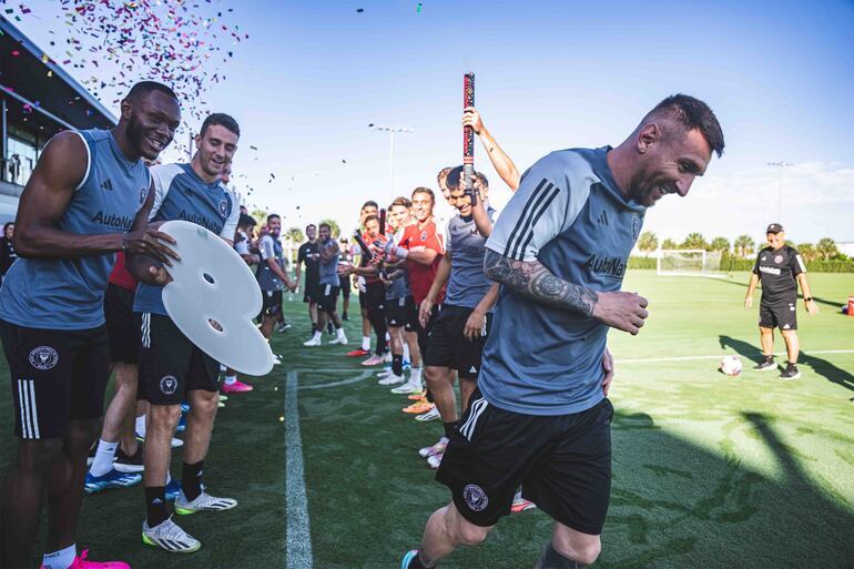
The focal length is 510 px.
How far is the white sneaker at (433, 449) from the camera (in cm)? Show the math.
Edge pixels: (419, 455), (448, 438)
Actual size across the line of sight ≈ 29.5 cm
Size in pixels = √((448 − 419)² + (455 − 438)²) = 34 px
Depth = focal length × actual size ÷ size in pixels = 510 × 29.5 ÷ 34 = 442.5 cm
